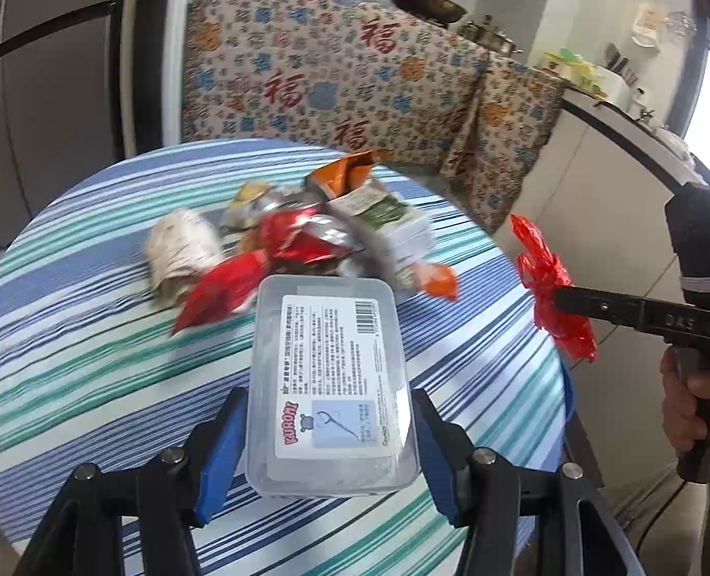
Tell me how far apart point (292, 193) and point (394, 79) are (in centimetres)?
81.1

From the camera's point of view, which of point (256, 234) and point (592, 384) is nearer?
point (256, 234)

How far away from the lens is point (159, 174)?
0.366m

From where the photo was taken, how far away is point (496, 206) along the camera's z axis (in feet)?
3.189

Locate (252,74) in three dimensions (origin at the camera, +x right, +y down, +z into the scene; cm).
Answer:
(-27.4, -61.9, 72.2)

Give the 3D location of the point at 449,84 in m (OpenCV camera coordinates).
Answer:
(0.334, -0.688, 0.879)

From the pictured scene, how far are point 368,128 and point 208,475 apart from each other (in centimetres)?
106.6

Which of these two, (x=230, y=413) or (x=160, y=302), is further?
(x=160, y=302)

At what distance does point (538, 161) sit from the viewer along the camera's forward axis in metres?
0.810

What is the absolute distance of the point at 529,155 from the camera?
816 mm

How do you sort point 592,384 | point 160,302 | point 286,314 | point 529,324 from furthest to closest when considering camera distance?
point 592,384 → point 529,324 → point 160,302 → point 286,314

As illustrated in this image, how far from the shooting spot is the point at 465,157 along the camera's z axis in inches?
40.89

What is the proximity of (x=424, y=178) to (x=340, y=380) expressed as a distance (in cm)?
119.3

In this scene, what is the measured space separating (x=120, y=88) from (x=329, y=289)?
95.1cm

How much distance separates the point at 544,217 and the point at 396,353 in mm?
931

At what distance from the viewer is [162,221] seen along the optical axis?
242 mm

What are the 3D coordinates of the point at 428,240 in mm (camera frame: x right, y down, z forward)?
(64, -41, 267)

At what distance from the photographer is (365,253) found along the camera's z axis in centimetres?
28.1

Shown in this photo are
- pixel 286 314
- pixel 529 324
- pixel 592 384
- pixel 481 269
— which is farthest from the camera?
pixel 592 384

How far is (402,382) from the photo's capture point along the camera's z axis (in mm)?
113

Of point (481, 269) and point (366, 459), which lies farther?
point (481, 269)

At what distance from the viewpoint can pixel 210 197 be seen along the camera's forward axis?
349mm

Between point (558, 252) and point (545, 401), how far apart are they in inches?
27.38
